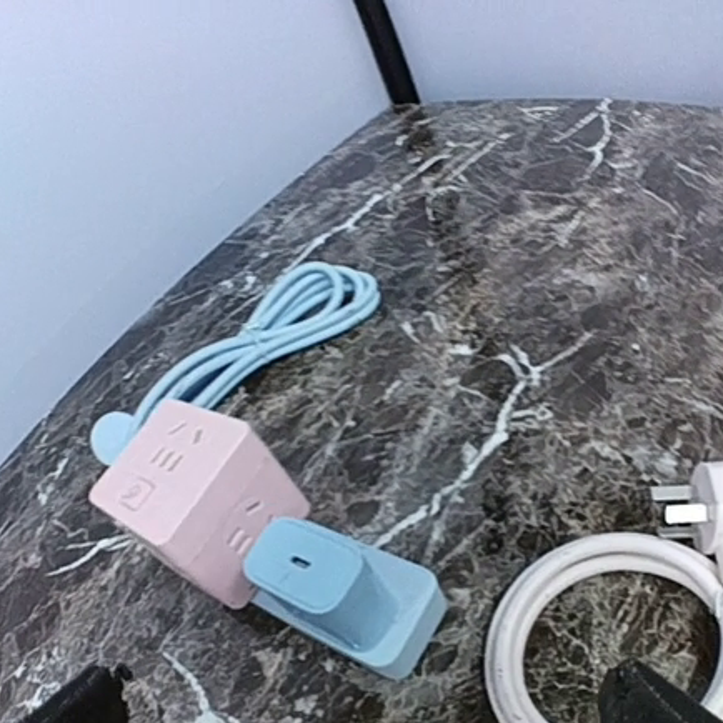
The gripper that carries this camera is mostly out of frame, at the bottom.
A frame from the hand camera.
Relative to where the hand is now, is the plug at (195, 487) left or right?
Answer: Left
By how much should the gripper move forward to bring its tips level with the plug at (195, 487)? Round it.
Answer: 11 centimeters
